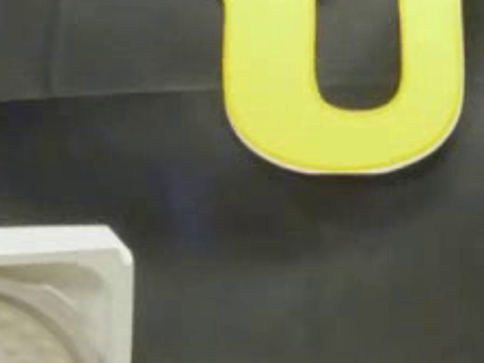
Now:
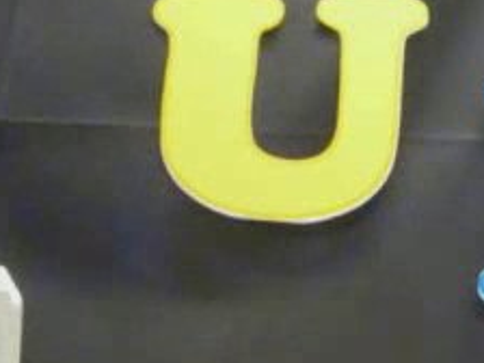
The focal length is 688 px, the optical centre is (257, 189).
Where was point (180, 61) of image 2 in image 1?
[237, 22]
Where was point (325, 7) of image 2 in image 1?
out of view
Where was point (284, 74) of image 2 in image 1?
[344, 27]
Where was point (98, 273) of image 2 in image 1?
[171, 243]
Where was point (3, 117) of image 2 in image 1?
[59, 94]
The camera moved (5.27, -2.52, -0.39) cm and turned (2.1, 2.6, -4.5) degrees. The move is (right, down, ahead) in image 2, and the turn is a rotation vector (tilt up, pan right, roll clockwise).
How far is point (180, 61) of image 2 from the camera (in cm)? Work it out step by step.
Same point in image 1: (237, 22)
Lens distortion: too large to triangulate
Depth by eye ~ 89.9 cm
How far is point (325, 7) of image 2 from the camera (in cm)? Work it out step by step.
Same point in image 1: out of view, so can't triangulate
Depth by eye ~ 87.0 cm
